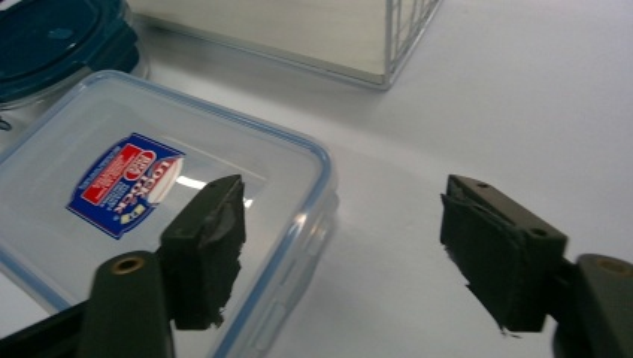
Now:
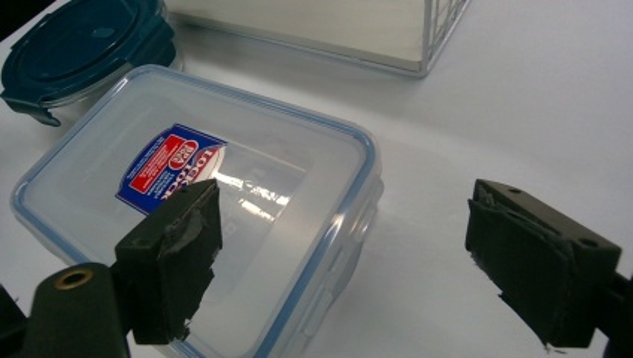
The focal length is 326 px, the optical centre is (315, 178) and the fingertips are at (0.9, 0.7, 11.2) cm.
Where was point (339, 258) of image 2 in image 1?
[292, 272]
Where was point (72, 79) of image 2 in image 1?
[25, 81]
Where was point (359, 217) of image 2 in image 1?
[314, 229]
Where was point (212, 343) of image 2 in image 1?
out of view
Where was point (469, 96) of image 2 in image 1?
[428, 109]
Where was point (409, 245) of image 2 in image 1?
[367, 255]
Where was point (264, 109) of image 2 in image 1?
[226, 121]
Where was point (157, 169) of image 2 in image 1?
[112, 179]
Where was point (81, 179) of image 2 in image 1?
[30, 189]
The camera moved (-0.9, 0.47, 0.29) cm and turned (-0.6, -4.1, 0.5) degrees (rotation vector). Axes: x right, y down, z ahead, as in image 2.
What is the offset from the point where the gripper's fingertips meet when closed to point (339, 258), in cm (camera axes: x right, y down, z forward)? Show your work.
In image 1: (292, 272)
Lens distortion: small
With the camera's turn undone = (292, 272) rotated by (0.6, 4.1, -0.5) degrees = (316, 268)
Shift in x = 316 - 339 = -23 px
Pixels from centre = 316 - 315 = 1 px
Depth = (focal length * move right - pixels from centre * move ahead) / shift = (326 * (-0.9) - 1 * 0.29) / (-23) = (-293.4 - 0.29) / (-23) = -293.69 / (-23) = 12.8 cm
Right of the camera = (x - centre x) * depth / focal length = (339 - 315) * 12.8 / 326 = 0.9 cm
Down from the camera = (y - centre y) * depth / focal length = (258 - 178) * 12.8 / 326 = 3.1 cm
From the fingertips = (right, down, depth) - fingertips = (0.9, 3.1, 12.8) - (0.9, 0.7, 11.2) = (0.0, 2.4, 1.6) cm
If I closed now, would that point be between the fingertips? no
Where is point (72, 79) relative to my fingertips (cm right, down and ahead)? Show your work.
In image 1: (25, 81)
Lens distortion: small, but the point shifts too little to triangulate reliably
Depth by eye: about 24.0 cm
Right of the camera: about -18.2 cm
Down from the camera: about -7.4 cm
From the fingertips = (right, down, depth) - fingertips = (-18.2, -7.4, 24.0) - (0.9, 0.7, 11.2) = (-19.1, -8.1, 12.8) cm
If I closed now, would that point be between the fingertips? no
